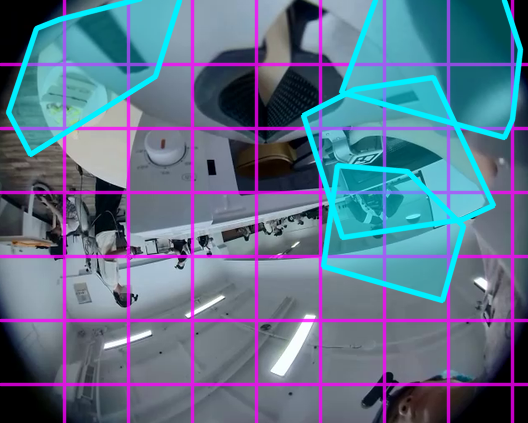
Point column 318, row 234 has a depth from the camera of 4.9 meters.
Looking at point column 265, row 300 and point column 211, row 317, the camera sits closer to point column 211, row 317.
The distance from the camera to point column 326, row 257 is 2.7 meters.
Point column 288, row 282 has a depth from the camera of 3.2 meters.
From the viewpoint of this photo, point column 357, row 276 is 2.3 meters away.
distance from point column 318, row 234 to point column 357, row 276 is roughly 2.7 meters
